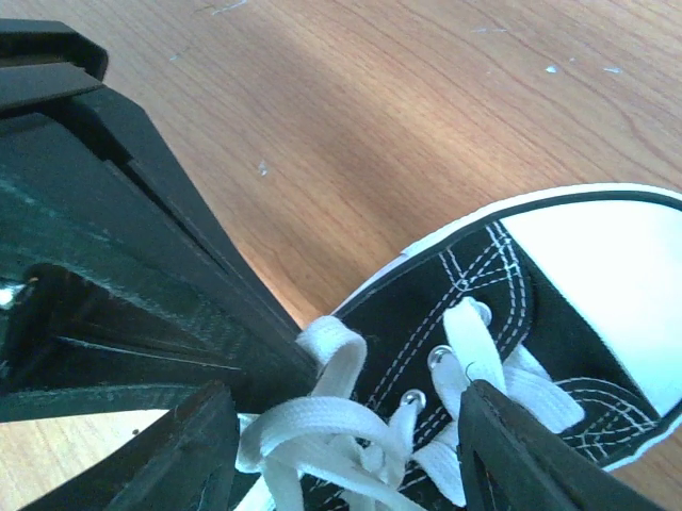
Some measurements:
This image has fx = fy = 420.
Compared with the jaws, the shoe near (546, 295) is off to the right.
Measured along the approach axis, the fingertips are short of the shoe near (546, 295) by 1.4 inches.
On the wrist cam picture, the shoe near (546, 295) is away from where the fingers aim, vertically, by 0.3 inches up.
